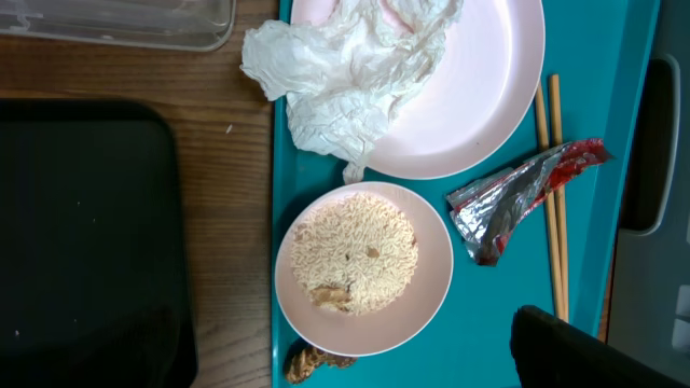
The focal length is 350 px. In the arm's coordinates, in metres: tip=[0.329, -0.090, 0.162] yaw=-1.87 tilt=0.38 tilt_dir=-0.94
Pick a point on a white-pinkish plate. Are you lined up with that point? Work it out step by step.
White-pinkish plate: at (460, 119)
Going straight down, the gripper lands at: (290, 208)
Error right in the image ≈ 0.130 m
Error up in the image ≈ 0.066 m
Image right, in the arm's axes = (cos(yaw), sin(yaw)) = (cos(-1.87), sin(-1.87)) = (-0.295, -0.956)
Image up, in the arm's axes = (-sin(yaw), cos(yaw)) = (0.956, -0.295)
Move = error right * image right + error up * image up = 0.130 * (-0.295, -0.956) + 0.066 * (0.956, -0.295) = (0.025, -0.144) m
New position = tip + move = (0.329, -0.090) + (0.025, -0.144) = (0.354, -0.234) m
Distance to move = sqrt(0.025^2 + (-0.144)^2) = 0.146 m
Lined up (within 0.02 m)? 0.146 >= 0.02, so no
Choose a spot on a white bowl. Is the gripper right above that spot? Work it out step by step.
White bowl: at (353, 335)
Going straight down, the gripper lands at: (290, 208)
Error right in the image ≈ 0.041 m
Error up in the image ≈ -0.088 m
Image right, in the arm's axes = (cos(yaw), sin(yaw)) = (cos(-1.87), sin(-1.87)) = (-0.295, -0.956)
Image up, in the arm's axes = (-sin(yaw), cos(yaw)) = (0.956, -0.295)
Move = error right * image right + error up * image up = 0.041 * (-0.295, -0.956) + (-0.088) * (0.956, -0.295) = (-0.096, -0.013) m
New position = tip + move = (0.329, -0.090) + (-0.096, -0.013) = (0.233, -0.103) m
Distance to move = sqrt((-0.096)^2 + (-0.013)^2) = 0.097 m
Lined up (within 0.02 m)? 0.097 >= 0.02, so no
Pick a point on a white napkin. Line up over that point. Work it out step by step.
White napkin: at (348, 68)
Going straight down, the gripper lands at: (290, 208)
Error right in the image ≈ 0.038 m
Error up in the image ≈ 0.097 m
Image right, in the arm's axes = (cos(yaw), sin(yaw)) = (cos(-1.87), sin(-1.87)) = (-0.295, -0.956)
Image up, in the arm's axes = (-sin(yaw), cos(yaw)) = (0.956, -0.295)
Move = error right * image right + error up * image up = 0.038 * (-0.295, -0.956) + 0.097 * (0.956, -0.295) = (0.082, -0.065) m
New position = tip + move = (0.329, -0.090) + (0.082, -0.065) = (0.411, -0.155) m
Distance to move = sqrt(0.082^2 + (-0.065)^2) = 0.105 m
Lined up already (within 0.02 m)? 0.105 >= 0.02, so no
